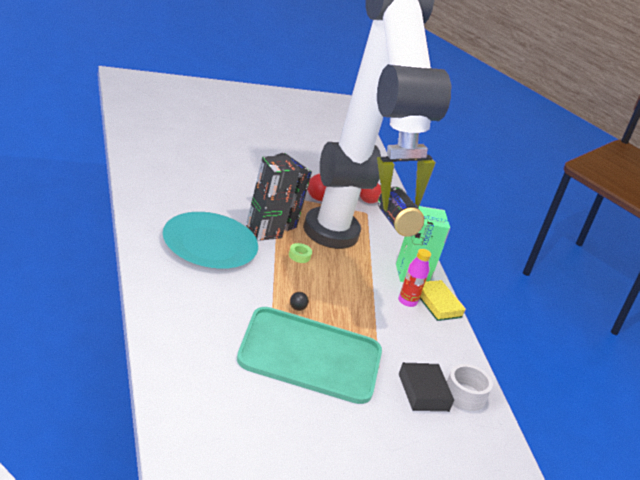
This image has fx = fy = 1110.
(1) distance from camera to the box at (426, 387), in centimeters? A rough figure will do.
Solution: 228
(2) depth of the surface at (269, 43) relative to the ball at (299, 301), how much more
I need it in centimeters. A rough figure will do.
Solution: 269
(3) What's the depth to the surface at (217, 223), in centimeters? A rough figure will do.
Solution: 264
